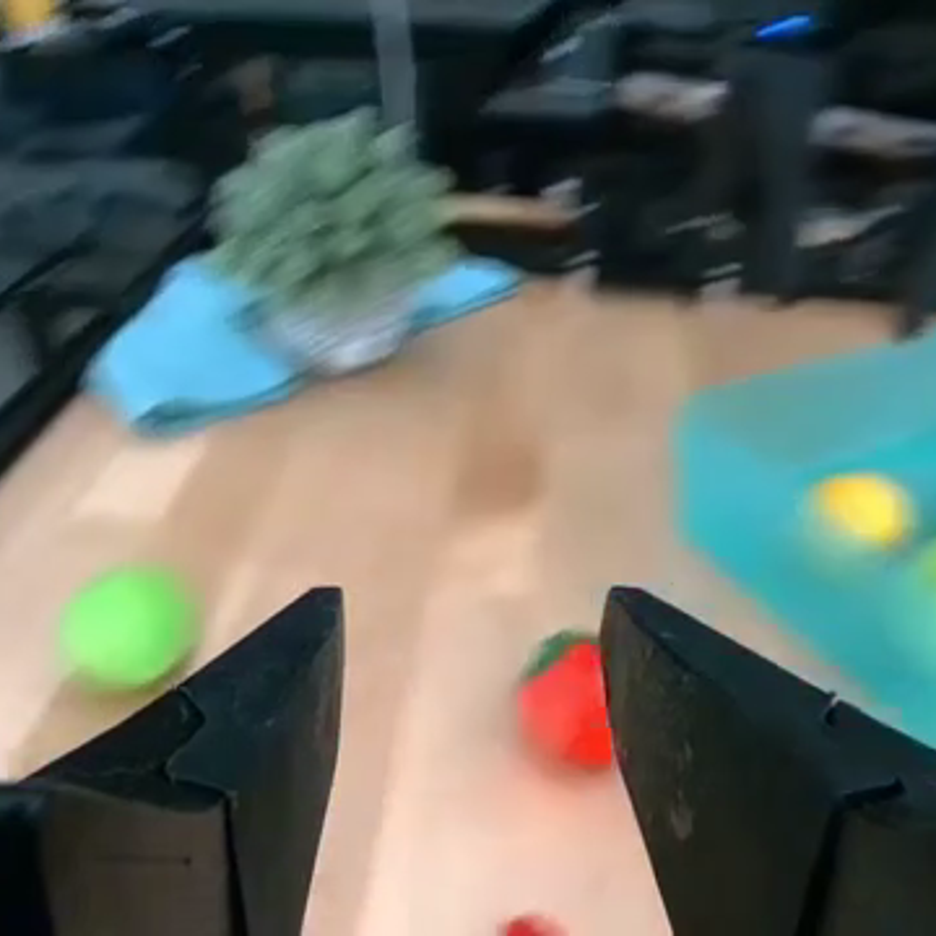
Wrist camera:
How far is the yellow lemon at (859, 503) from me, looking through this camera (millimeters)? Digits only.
383
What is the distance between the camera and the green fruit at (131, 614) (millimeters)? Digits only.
328
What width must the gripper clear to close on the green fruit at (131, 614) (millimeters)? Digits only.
52
